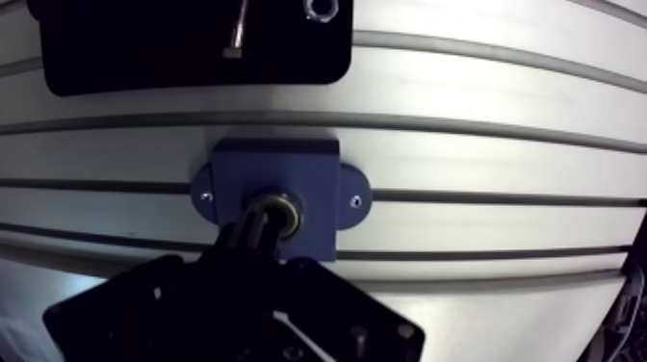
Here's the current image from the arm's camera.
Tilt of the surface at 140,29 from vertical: 79°
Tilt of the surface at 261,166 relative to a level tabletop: 1°
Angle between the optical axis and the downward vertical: 26°
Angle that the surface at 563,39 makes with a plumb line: 90°
